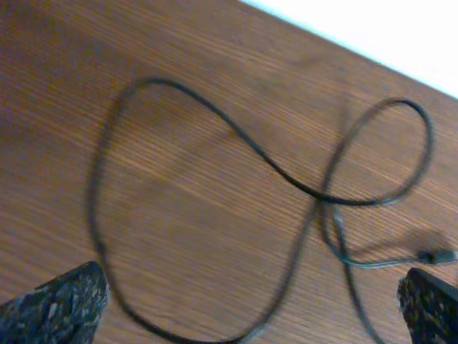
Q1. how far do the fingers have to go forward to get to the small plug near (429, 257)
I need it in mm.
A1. Approximately 94 mm.

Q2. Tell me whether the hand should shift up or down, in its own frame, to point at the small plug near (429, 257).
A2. Down.

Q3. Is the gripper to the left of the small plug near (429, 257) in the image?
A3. Yes.

